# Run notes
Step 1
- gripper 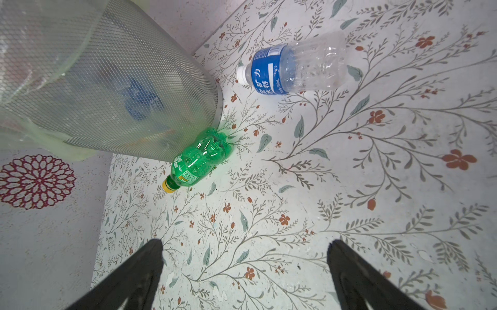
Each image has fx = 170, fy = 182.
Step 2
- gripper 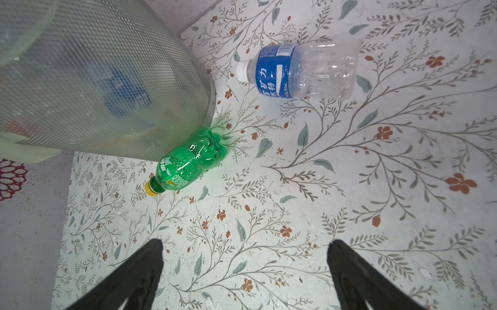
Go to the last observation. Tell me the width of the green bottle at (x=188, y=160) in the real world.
57 millimeters

